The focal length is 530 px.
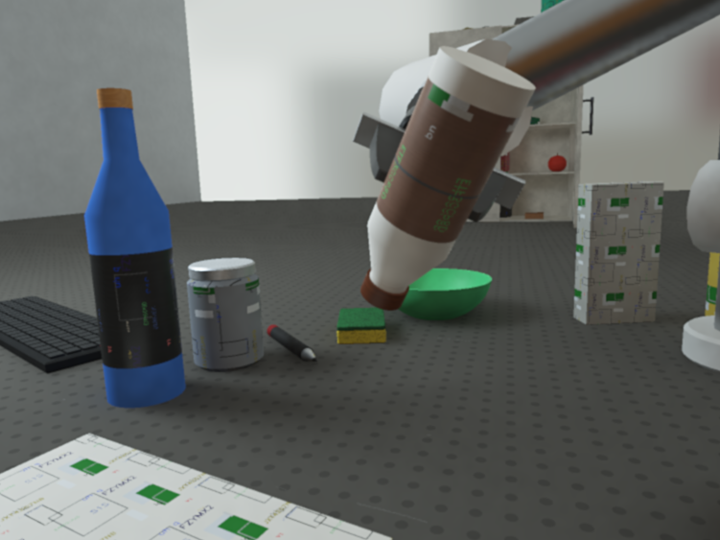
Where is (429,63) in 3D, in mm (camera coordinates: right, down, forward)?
(65, -194, 503)

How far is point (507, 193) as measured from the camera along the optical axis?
1.234 feet

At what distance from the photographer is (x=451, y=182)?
28.5 cm

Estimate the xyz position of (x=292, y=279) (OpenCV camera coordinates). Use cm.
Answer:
(-14.4, 2.0, 114.1)

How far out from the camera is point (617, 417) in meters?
0.46

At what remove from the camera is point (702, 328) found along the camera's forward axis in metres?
0.59

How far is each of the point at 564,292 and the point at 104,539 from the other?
81.3 centimetres

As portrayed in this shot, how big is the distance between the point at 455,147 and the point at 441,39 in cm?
212.8

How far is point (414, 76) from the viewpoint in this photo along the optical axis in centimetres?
51.1

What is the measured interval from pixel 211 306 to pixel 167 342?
0.241ft

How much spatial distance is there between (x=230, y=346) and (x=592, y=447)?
376 mm

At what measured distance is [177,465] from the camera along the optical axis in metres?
0.41

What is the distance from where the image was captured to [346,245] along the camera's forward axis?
5.511ft

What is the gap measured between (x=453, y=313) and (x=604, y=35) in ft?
1.32

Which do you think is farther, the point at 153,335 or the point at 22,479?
the point at 153,335

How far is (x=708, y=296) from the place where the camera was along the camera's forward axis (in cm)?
71.1

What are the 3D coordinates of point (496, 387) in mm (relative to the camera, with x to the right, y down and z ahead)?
(137, 118, 536)

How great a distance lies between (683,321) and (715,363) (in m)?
0.20

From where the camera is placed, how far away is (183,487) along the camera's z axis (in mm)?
379
